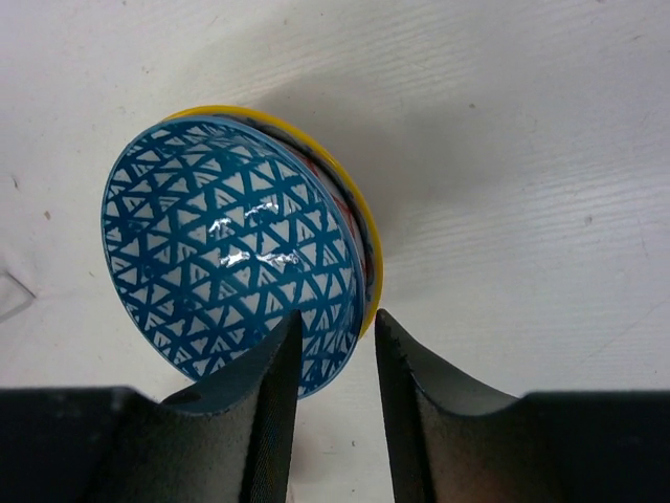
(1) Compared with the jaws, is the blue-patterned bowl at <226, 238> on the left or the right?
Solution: left
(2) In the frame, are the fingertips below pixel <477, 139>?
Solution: yes
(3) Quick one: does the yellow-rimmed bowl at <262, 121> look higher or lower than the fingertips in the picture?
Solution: higher
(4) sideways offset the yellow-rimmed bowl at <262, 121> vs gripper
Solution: 1.0 inches left
